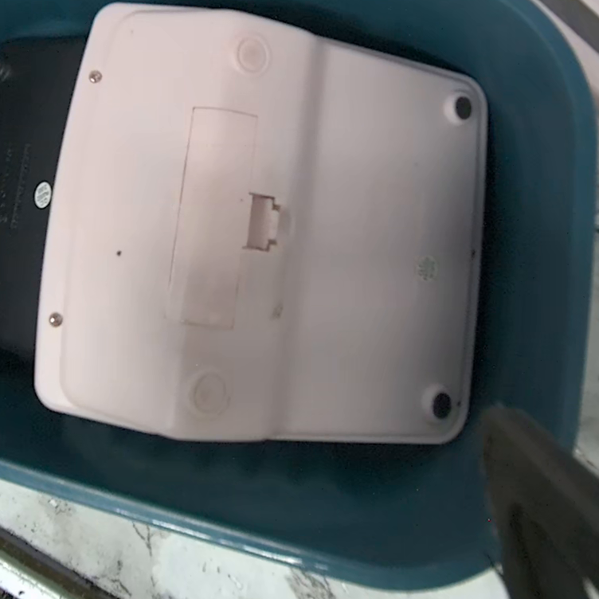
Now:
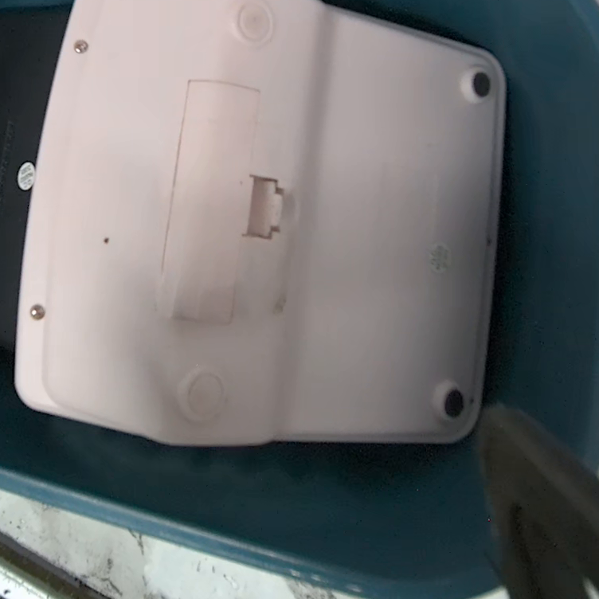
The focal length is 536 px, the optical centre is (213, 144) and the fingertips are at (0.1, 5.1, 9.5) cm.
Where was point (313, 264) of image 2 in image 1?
[309, 274]
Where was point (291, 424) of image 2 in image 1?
[290, 424]
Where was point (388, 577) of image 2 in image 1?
[383, 566]
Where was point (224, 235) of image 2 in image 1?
[226, 248]
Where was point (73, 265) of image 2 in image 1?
[89, 276]
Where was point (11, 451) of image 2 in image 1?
[29, 450]
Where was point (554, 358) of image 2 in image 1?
[532, 362]
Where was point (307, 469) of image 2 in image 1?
[306, 469]
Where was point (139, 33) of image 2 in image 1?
[148, 64]
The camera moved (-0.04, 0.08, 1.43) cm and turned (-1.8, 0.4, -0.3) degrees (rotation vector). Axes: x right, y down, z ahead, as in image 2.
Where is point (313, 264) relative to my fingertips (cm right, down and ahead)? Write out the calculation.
In image 1: (309, 274)
Lens distortion: small
With the camera's turn undone = (309, 274) rotated by (1.8, -0.4, 0.3) degrees = (304, 257)
Disparity in x = 304 - 313 = -9 px, too small to triangulate
Depth by eye: about 14.5 cm
Right of the camera: about 2.7 cm
Down from the camera: about 3.0 cm
Offset = (right, down, depth) - fingertips = (2.7, 3.0, 14.5) - (0.1, 5.1, 9.5) = (2.6, -2.1, 5.0) cm
Would closing now pinch that exact spot? no
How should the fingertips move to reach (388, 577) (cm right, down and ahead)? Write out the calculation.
In image 1: (383, 566)
Lens distortion: small
With the camera's turn undone = (383, 566) rotated by (1.8, -0.4, 0.3) degrees = (373, 539)
Disparity in y = 539 - 577 = -38 px
Pixels from centre = 539 - 144 = 395 px
Depth = (focal length * move down - pixels from centre * move ahead) / disparity = (536 * 0.08 - 395 * 1.43) / (-38) = (42.88 - 564.85) / (-38) = -521.97 / (-38) = 13.7 cm
Right of the camera: about 4.5 cm
Down from the camera: about 10.4 cm
Offset = (right, down, depth) - fingertips = (4.5, 10.4, 13.7) - (0.1, 5.1, 9.5) = (4.4, 5.3, 4.2) cm
Would closing now pinch that exact spot? no
